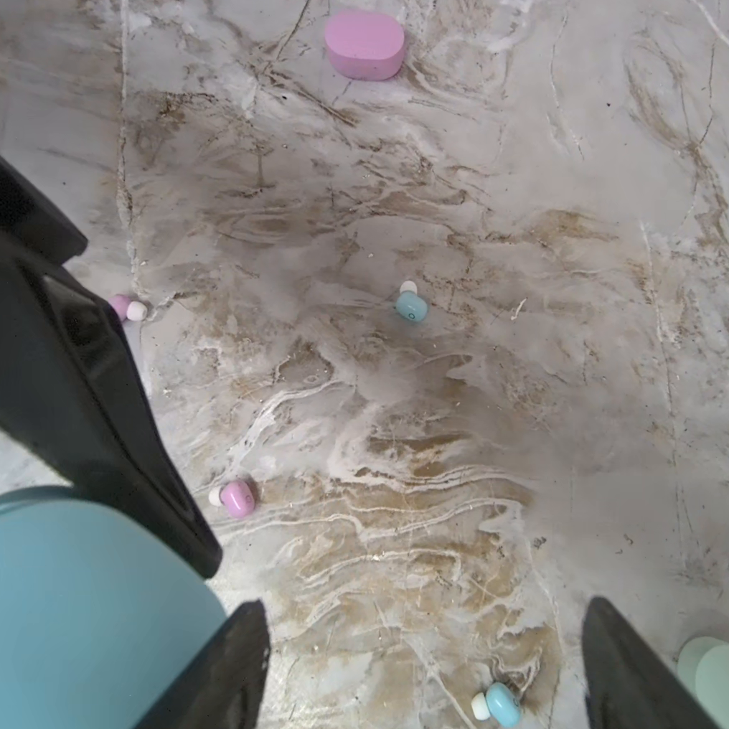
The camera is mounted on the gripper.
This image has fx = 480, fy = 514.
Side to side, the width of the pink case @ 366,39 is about 6 cm.
